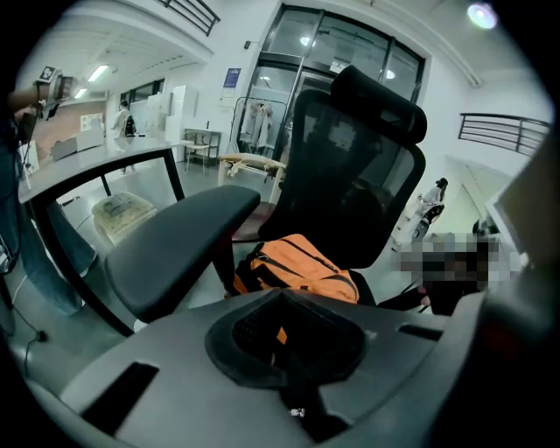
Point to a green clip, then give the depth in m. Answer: I can't tell, because I don't see any green clip.
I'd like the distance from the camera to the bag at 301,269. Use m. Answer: The depth is 0.264 meters.
